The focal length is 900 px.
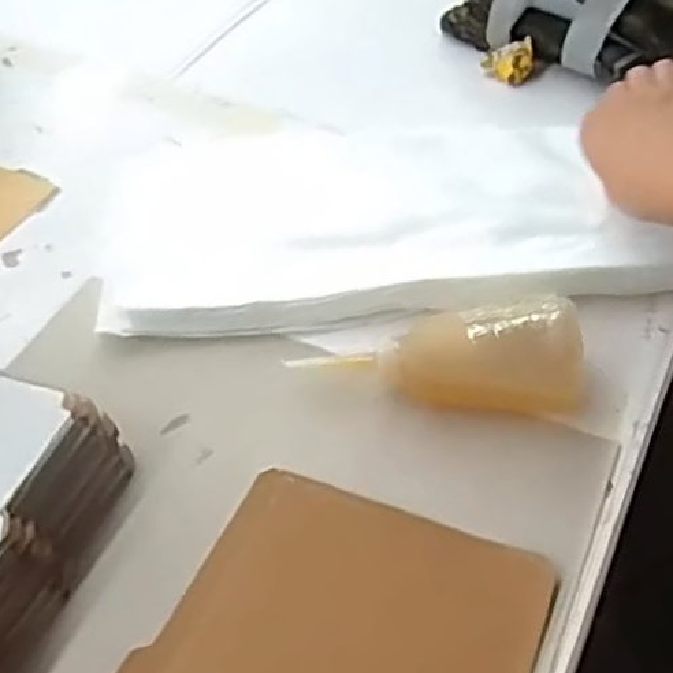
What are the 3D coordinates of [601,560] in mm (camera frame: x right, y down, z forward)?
(140, 118, 460)

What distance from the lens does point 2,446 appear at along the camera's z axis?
1.525 ft

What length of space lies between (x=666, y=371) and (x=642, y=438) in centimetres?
5.7

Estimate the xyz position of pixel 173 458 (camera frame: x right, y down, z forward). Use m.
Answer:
(-0.090, 0.069, 0.524)

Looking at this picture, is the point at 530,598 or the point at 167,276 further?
the point at 167,276

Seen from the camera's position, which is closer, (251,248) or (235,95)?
(251,248)

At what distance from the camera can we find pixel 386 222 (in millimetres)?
636

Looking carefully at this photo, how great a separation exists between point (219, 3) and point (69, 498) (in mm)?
532

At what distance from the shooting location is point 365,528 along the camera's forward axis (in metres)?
0.47

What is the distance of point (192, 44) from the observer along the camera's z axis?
2.590 ft

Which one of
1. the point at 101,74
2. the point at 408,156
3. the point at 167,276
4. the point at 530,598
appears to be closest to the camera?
the point at 530,598

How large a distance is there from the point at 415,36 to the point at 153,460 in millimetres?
449

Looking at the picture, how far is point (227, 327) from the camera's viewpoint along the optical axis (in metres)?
0.57

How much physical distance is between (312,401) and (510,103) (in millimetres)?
320

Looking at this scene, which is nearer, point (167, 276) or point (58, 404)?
point (58, 404)

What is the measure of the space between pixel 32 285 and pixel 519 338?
323mm

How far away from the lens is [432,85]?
0.73 meters

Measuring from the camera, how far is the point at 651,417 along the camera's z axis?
51.0cm

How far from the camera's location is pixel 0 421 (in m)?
0.47

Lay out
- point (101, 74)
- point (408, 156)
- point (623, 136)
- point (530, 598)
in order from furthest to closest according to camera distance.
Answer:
point (101, 74) > point (408, 156) > point (623, 136) > point (530, 598)

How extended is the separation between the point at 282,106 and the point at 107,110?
13.4 centimetres

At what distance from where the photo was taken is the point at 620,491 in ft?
1.58

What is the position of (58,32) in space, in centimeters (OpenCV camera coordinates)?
(-23.5, -26.1, 80.5)
